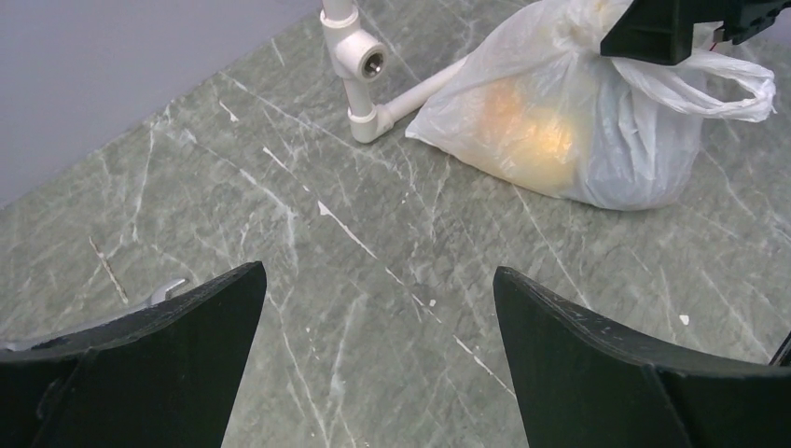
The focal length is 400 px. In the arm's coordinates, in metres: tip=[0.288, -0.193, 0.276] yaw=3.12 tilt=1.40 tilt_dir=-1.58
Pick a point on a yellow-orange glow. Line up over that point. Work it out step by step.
Yellow-orange glow: at (522, 126)
Where the gripper would land: (404, 381)
Error right in the image ≈ 0.127 m
Error up in the image ≈ 0.240 m
Image right, in the arm's axes = (cos(yaw), sin(yaw)) = (cos(3.12), sin(3.12)) = (-1.000, 0.022)
Image up, in the arm's axes = (-sin(yaw), cos(yaw)) = (-0.022, -1.000)
Move = error right * image right + error up * image up = 0.127 * (-1.000, 0.022) + 0.240 * (-0.022, -1.000) = (-0.132, -0.237) m
New position = tip + move = (0.288, -0.193) + (-0.132, -0.237) = (0.156, -0.430) m
Length of the move = sqrt((-0.132)^2 + (-0.237)^2) = 0.271 m
Lined up to begin with (within 0.02 m)? 0.271 >= 0.02, so no
